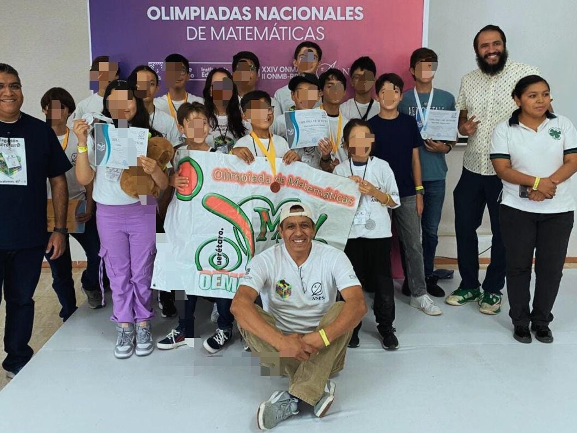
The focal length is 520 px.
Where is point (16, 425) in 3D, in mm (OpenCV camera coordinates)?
(-1227, 941, 2314)

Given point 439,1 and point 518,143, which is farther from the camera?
point 439,1

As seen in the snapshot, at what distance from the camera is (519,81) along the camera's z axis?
10.1ft

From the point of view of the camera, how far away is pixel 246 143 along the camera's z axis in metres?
3.03

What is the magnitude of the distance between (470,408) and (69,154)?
9.05ft

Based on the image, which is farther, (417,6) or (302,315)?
(417,6)

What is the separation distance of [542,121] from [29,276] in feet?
9.88

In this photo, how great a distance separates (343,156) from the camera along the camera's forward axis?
3401mm

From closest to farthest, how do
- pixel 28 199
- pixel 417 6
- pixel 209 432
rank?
pixel 209 432 < pixel 28 199 < pixel 417 6

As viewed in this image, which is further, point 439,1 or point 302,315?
point 439,1

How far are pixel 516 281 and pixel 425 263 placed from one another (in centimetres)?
90

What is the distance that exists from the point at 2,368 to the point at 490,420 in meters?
2.68

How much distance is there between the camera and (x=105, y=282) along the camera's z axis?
13.1 ft

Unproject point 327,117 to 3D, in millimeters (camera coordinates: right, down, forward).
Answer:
(233, -595, 3135)

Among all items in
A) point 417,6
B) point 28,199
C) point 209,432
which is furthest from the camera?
point 417,6

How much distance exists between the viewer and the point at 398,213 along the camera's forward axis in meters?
3.55

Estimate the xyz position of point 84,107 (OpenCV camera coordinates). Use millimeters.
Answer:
(-1414, -756, 3570)

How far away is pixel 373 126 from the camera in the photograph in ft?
11.0

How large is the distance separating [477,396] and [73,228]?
255cm

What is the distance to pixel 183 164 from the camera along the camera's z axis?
2.99 metres

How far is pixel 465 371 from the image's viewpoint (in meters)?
2.84

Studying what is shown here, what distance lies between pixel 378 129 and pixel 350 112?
47 centimetres

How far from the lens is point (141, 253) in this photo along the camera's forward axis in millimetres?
2941
